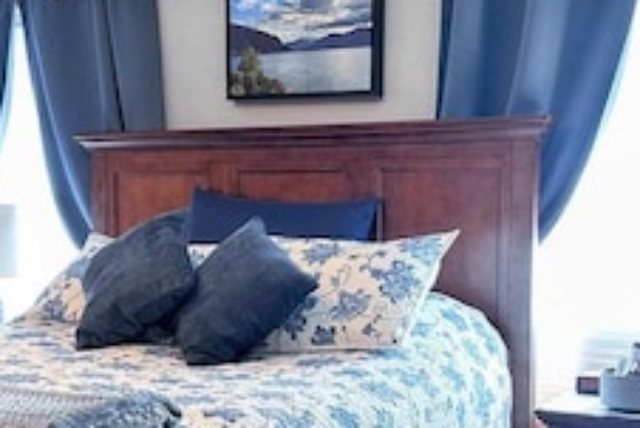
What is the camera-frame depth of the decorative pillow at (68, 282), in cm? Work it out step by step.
Edges: (109, 236), (42, 322)
Real span across the view ≈ 35.4 cm
Span in pixels = sqrt((109 - 42)^2 + (322 - 236)^2) = 109 px
Focal length ≈ 1230 px
Depth = focal length * real span / span in pixels = 1230 * 35.4 / 109 = 399.5 cm
